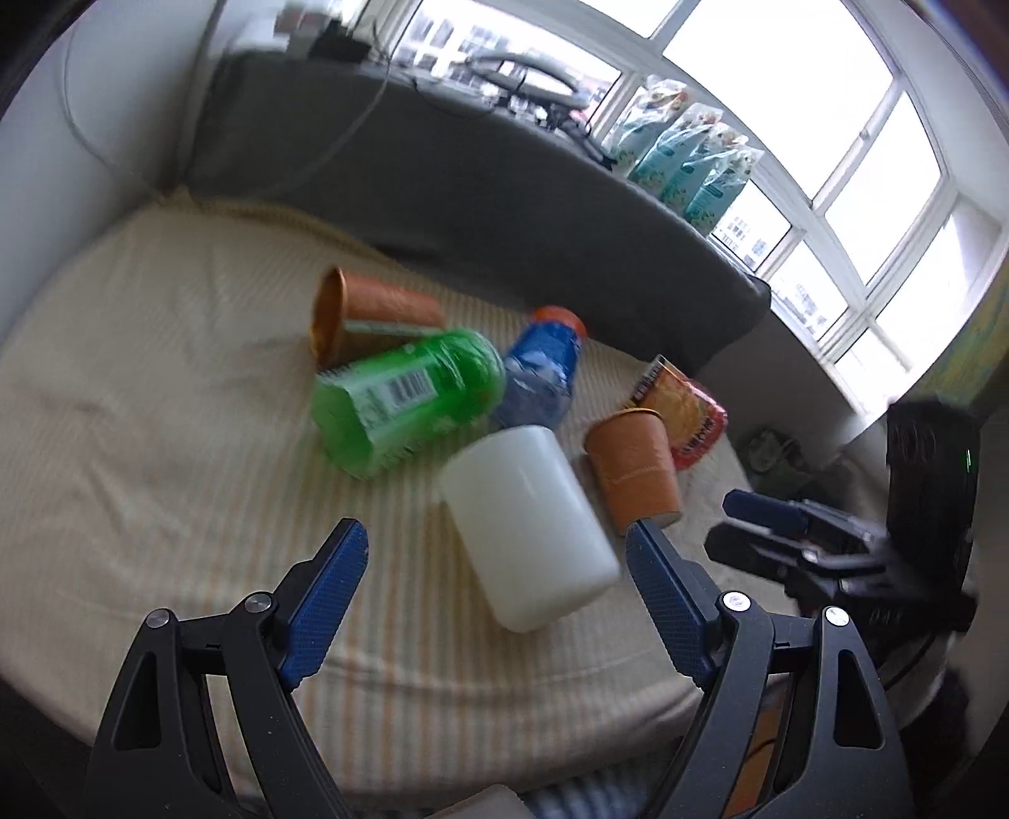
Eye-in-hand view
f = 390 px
If the green bottle @ (376, 407) and the blue bottle @ (541, 362) were packed in a box in reverse order from how the photo shows them, which side would the blue bottle @ (541, 362) be on, right or left? left
From the camera's view, to catch the green bottle @ (376, 407) before it topples sideways into the blue bottle @ (541, 362), put the support on its left or right side? right
If depth is the z coordinate along the optical axis, pointing away from the lens, is the depth of the green bottle @ (376, 407) lower than that of the blue bottle @ (541, 362)? yes
